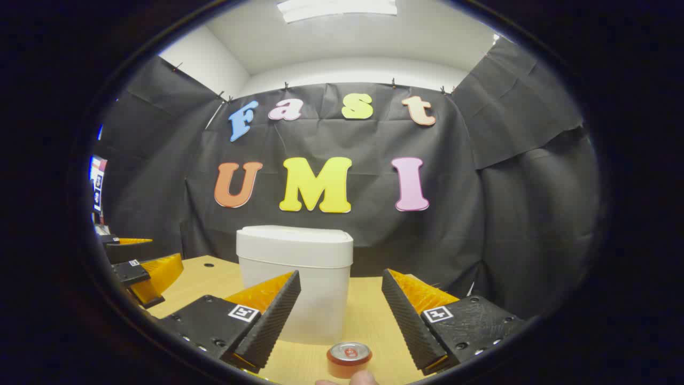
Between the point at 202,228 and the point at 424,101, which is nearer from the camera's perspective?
the point at 202,228

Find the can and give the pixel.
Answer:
(349, 359)

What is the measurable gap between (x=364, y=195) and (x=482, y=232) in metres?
0.682

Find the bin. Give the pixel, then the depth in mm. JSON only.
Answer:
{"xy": [313, 303], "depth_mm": 225}

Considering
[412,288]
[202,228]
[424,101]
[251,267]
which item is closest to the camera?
[412,288]

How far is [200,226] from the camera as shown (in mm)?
742

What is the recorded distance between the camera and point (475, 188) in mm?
699

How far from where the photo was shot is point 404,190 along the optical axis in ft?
2.478

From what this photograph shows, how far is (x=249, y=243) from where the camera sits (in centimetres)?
22.5

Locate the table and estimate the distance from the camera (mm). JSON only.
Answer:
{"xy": [368, 315], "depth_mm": 382}

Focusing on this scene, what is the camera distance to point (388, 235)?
73.7cm

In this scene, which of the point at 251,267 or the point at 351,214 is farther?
the point at 351,214

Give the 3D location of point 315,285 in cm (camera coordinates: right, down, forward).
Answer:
(-4.4, 15.1, 22.8)

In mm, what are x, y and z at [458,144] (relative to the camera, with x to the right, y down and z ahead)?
(652, -356, 762)

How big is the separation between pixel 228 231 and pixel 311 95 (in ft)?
3.570

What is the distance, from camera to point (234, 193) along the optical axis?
2.634ft

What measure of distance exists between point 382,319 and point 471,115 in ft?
3.997

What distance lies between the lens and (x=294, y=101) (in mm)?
919

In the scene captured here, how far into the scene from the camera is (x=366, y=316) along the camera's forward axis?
0.376 m

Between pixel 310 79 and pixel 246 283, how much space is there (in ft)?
4.738
